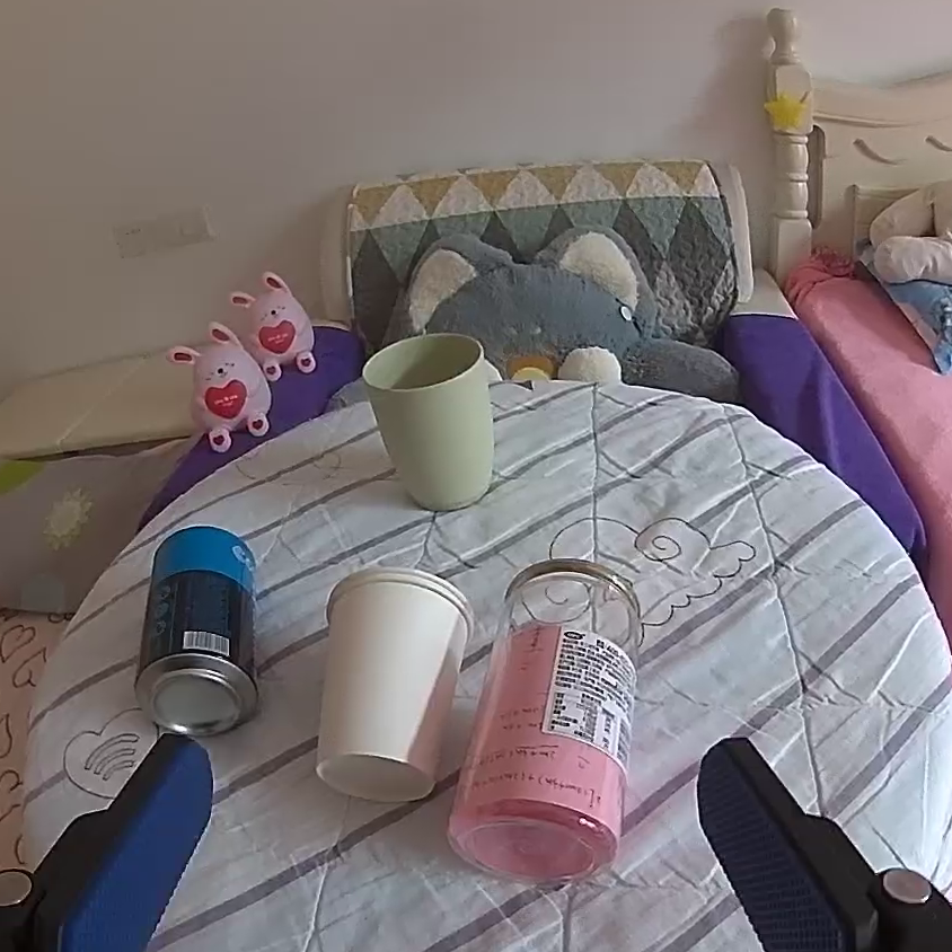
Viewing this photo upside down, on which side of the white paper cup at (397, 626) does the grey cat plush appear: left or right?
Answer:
left
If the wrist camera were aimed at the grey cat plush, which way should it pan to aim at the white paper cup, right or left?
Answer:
left
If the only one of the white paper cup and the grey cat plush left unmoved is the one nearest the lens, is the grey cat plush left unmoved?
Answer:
no
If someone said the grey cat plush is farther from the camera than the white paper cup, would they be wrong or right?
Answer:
right
